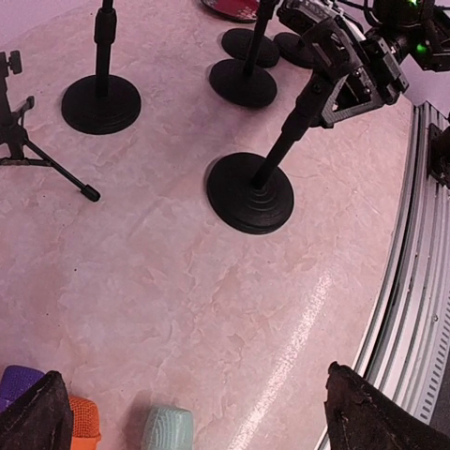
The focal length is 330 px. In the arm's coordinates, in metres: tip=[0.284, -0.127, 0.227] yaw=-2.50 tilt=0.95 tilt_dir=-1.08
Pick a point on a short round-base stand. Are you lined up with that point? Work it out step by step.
Short round-base stand: at (252, 210)
Where the gripper would land if it went straight down: (150, 386)
Offset right in the image ≈ 0.111 m
Offset up in the image ≈ 0.192 m
Image right, in the arm's axes = (cos(yaw), sin(yaw)) = (cos(-2.50), sin(-2.50)) = (-0.801, -0.598)
Image up, in the arm's axes = (-sin(yaw), cos(yaw)) = (0.598, -0.801)
Move = offset right × image right + offset up × image up = 0.111 × (-0.801, -0.598) + 0.192 × (0.598, -0.801) = (0.026, -0.220) m
Goal = tip + move = (0.284, -0.127) + (0.026, -0.220) = (0.310, -0.347) m
Distance to move = √(0.026² + (-0.220)²) = 0.222 m
Lined up (within 0.02 m)? 0.222 ≥ 0.02, so no
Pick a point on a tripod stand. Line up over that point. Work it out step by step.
Tripod stand: at (4, 127)
Where the gripper would land if it went straight down: (150, 386)
Offset right in the image ≈ -0.166 m
Offset up in the image ≈ 0.225 m
Image right, in the arm's axes = (cos(yaw), sin(yaw)) = (cos(-2.50), sin(-2.50)) = (-0.801, -0.598)
Image up, in the arm's axes = (-sin(yaw), cos(yaw)) = (0.598, -0.801)
Move = offset right × image right + offset up × image up = -0.166 × (-0.801, -0.598) + 0.225 × (0.598, -0.801) = (0.268, -0.081) m
Goal = tip + move = (0.284, -0.127) + (0.268, -0.081) = (0.552, -0.208) m
Distance to move = √(0.268² + (-0.081)²) = 0.280 m
Lined up to begin with (within 0.02 m)? 0.280 ≥ 0.02, so no
